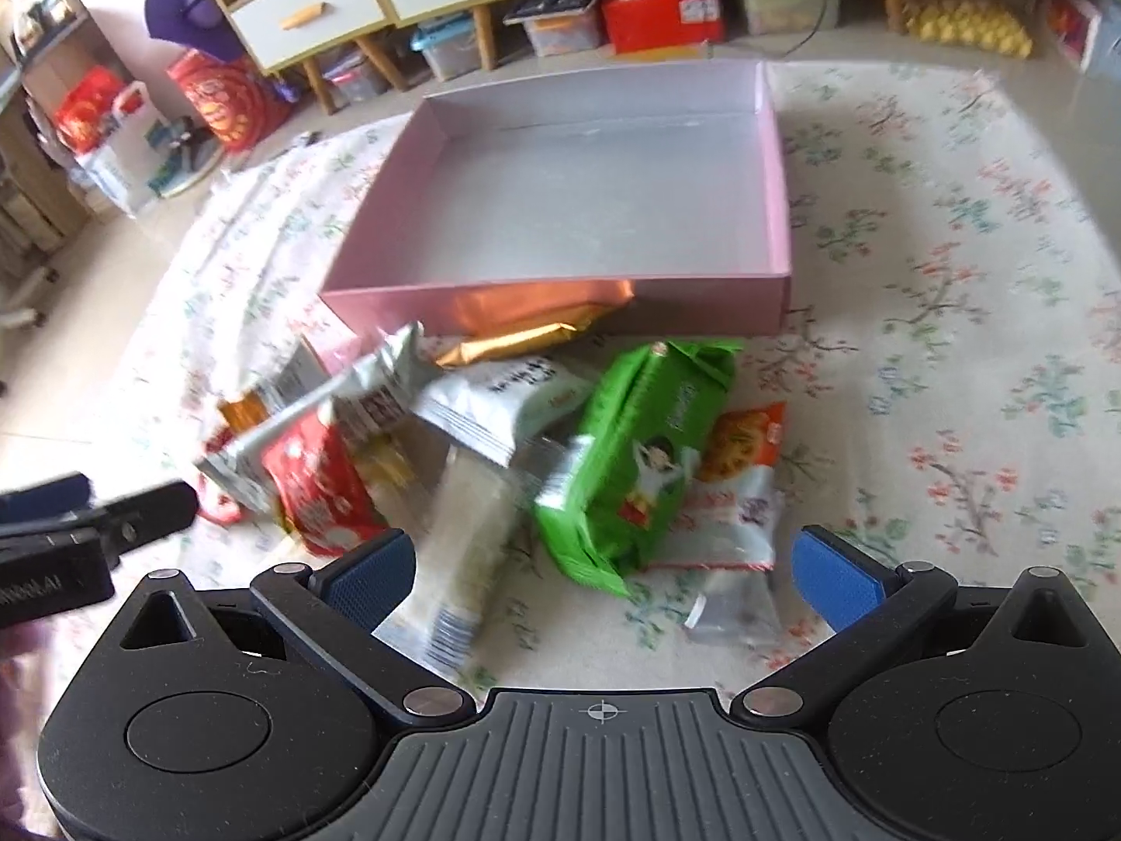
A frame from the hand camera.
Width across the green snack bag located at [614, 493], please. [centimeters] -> 4.9 centimeters.
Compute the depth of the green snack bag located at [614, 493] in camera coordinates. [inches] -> 8.2 inches.
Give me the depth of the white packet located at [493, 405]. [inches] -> 9.5 inches.
